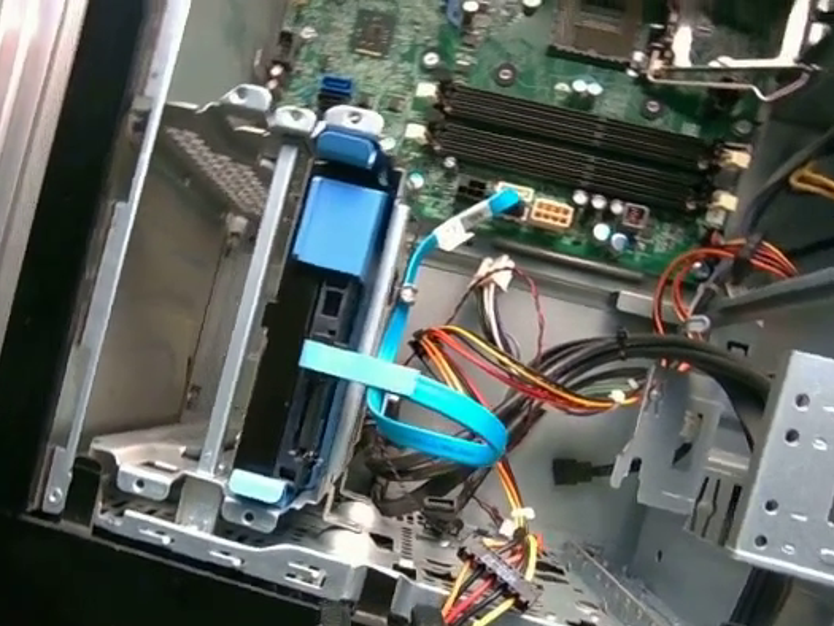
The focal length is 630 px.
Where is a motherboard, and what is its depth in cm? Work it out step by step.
Position in the image: (521, 94)
Edges: (264, 71), (749, 155)
Apparent span = √((749 - 264)² + (155 - 71)²) = 492 px
Physical span ≈ 24.1 cm
Depth = focal length × physical span / apparent span = 630 × 24.1 / 492 = 30.9 cm
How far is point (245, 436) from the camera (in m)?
0.197
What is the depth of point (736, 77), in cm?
29.8
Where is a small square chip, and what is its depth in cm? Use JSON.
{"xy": [374, 24], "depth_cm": 32.7}
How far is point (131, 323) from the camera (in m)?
0.257
